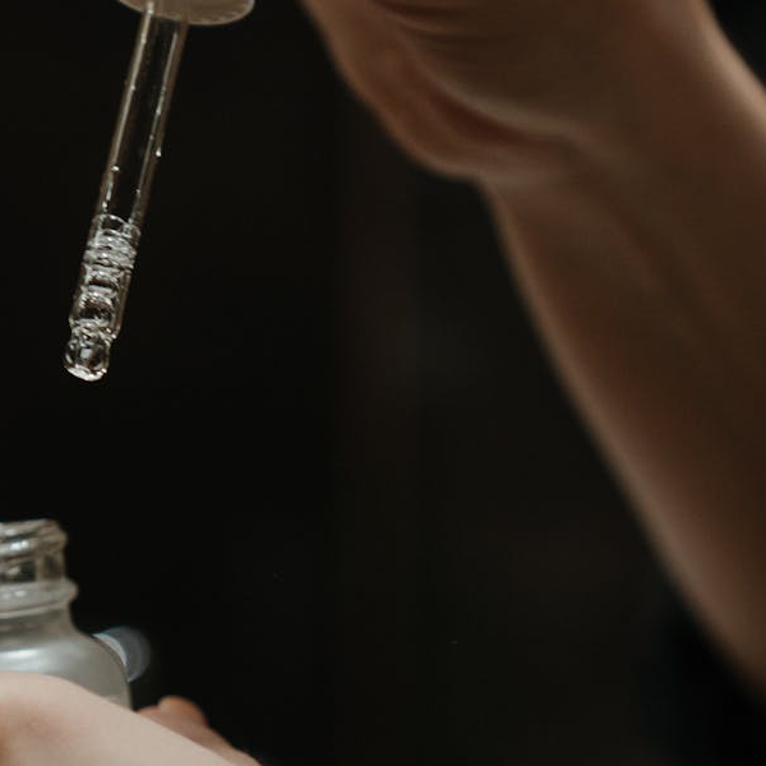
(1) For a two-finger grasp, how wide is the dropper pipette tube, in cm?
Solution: 0.8 cm, roughly.
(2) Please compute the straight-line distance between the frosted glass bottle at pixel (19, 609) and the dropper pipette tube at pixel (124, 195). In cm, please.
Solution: That's roughly 6.8 cm.
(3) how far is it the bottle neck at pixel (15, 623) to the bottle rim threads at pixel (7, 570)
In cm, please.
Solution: ~0.8 cm
